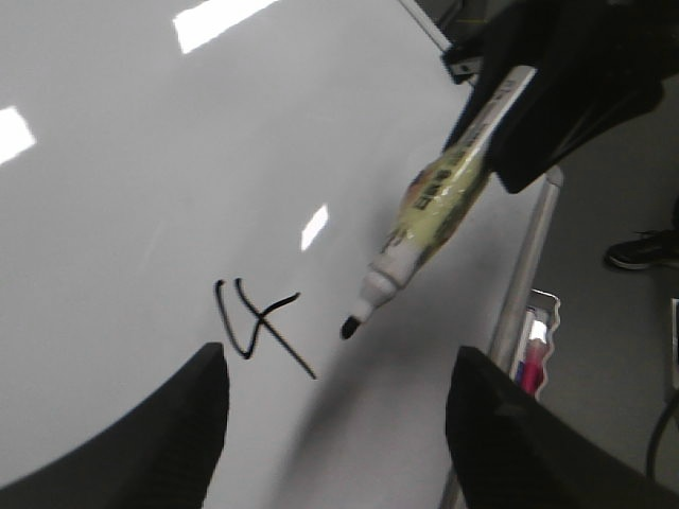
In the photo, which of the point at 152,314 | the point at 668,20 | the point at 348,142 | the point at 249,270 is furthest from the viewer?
the point at 348,142

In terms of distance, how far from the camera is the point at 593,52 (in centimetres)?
19.1

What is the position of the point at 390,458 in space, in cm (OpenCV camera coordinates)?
(2.7, 12.0, 27.9)

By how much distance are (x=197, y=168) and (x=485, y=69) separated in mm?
153

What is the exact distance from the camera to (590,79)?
7.52 inches

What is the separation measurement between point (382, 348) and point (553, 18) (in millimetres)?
191

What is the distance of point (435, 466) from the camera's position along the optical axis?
0.293 m

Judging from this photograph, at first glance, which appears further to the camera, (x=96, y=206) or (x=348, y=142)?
(x=348, y=142)

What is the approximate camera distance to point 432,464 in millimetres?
292

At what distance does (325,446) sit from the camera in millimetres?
260

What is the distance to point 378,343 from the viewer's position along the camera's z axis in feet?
1.005

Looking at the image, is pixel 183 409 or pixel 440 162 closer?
pixel 183 409

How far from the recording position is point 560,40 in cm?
19.5

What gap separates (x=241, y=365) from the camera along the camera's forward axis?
0.251 metres

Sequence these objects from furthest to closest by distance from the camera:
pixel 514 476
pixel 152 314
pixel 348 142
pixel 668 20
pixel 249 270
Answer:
1. pixel 348 142
2. pixel 249 270
3. pixel 152 314
4. pixel 668 20
5. pixel 514 476

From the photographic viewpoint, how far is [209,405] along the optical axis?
9.5 cm

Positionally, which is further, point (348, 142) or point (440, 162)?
point (348, 142)

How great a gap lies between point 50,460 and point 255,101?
218mm

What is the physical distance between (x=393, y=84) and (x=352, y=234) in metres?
0.150

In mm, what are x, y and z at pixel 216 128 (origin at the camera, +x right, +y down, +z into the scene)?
(-70, -59, 298)

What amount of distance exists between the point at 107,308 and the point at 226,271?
2.32 inches

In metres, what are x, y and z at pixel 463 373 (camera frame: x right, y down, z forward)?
(0.024, 0.028, 0.103)

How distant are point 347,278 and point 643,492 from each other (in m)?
0.246
